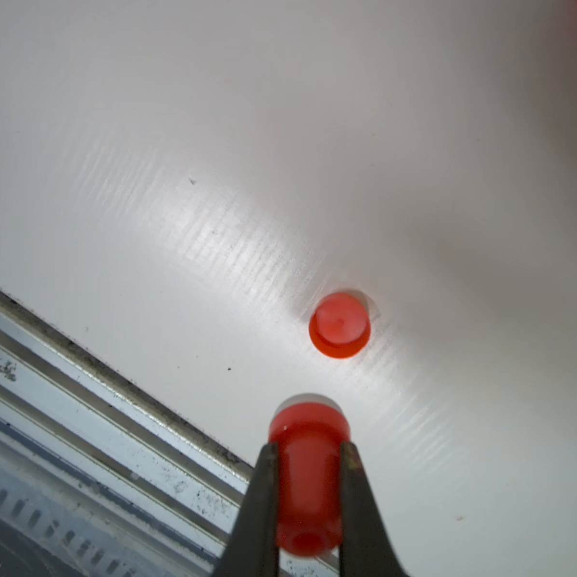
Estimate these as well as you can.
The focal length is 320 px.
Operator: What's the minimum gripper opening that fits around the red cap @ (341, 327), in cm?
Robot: 2.6 centimetres
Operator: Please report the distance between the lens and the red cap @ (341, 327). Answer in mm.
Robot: 142 millimetres
